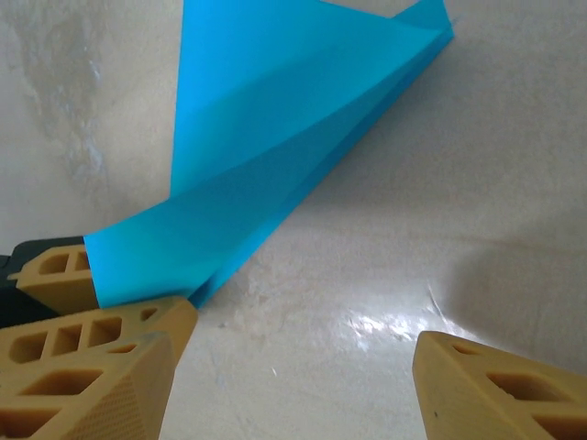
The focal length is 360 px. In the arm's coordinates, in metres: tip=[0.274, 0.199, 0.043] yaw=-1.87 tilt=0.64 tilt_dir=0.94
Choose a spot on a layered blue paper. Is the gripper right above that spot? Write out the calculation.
Layered blue paper: at (286, 82)
Where the gripper would land: (350, 298)
Error right in the image ≈ -0.021 m
Error up in the image ≈ 0.068 m
Image right, in the arm's axes = (cos(yaw), sin(yaw)) = (cos(-1.87), sin(-1.87)) = (-0.295, -0.956)
Image up, in the arm's axes = (-sin(yaw), cos(yaw)) = (0.956, -0.295)
Move = error right × image right + error up × image up = -0.021 × (-0.295, -0.956) + 0.068 × (0.956, -0.295) = (0.071, 0.000) m
New position = tip + move = (0.274, 0.199) + (0.071, 0.000) = (0.345, 0.199) m
Length of the move = √(0.071² + 0.000²) = 0.071 m
Lined up (within 0.02 m)? 0.071 ≥ 0.02, so no
